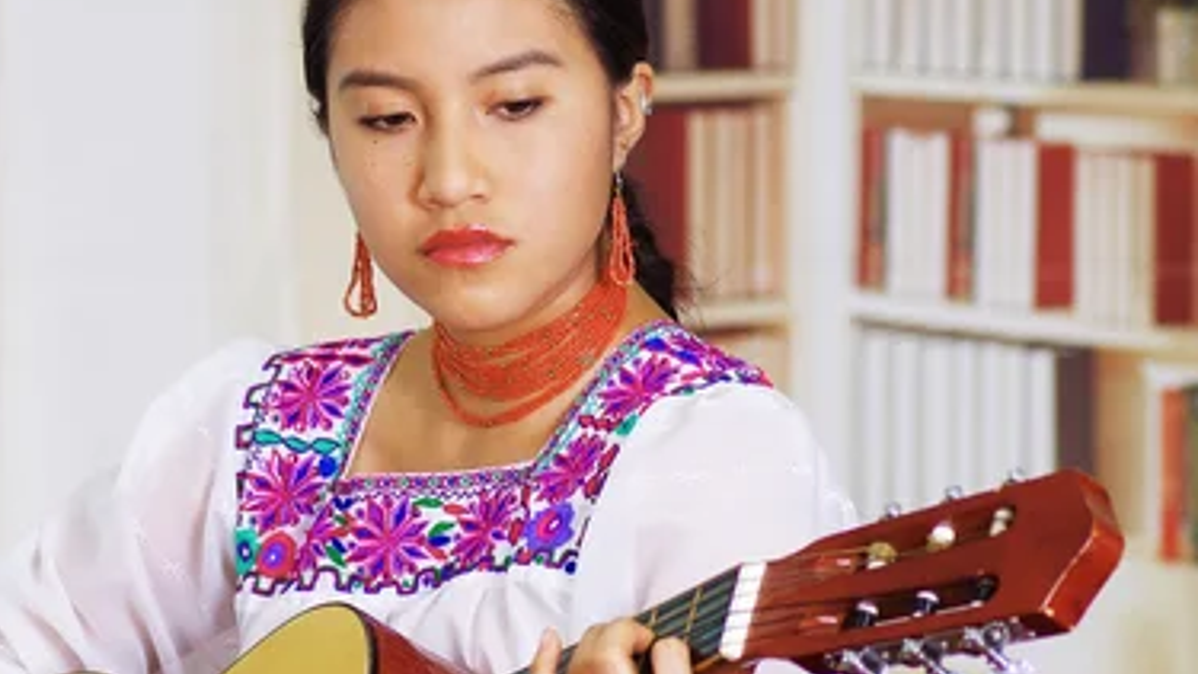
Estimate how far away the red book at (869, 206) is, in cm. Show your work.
Endpoints: (874, 125), (869, 290)
Actual size ≈ 21.0 cm
Size in pixels = √((874 - 869)² + (290 - 125)²) = 165 px
Focal length ≈ 5450 px
Distance from the camera = focal length × actual size / size in pixels = 5450 × 21.0 / 165 = 693.6 cm
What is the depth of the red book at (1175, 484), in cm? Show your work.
Endpoints: (1179, 385), (1178, 563)
Actual size ≈ 21.5 cm
Size in pixels = √((1179 - 1178)² + (563 - 385)²) = 178 px
Distance from the camera = focal length × actual size / size in pixels = 5450 × 21.5 / 178 = 658.3 cm
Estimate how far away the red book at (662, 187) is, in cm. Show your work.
Endpoints: (671, 106), (671, 261)
Actual size ≈ 19.7 cm
Size in pixels = 261 - 106 = 155 px
Distance from the camera = focal length × actual size / size in pixels = 5450 × 19.7 / 155 = 692.7 cm
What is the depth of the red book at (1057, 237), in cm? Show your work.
Endpoints: (1057, 143), (1053, 311)
Actual size ≈ 20.6 cm
Size in pixels = √((1057 - 1053)² + (311 - 143)²) = 168 px
Distance from the camera = focal length × actual size / size in pixels = 5450 × 20.6 / 168 = 668.3 cm
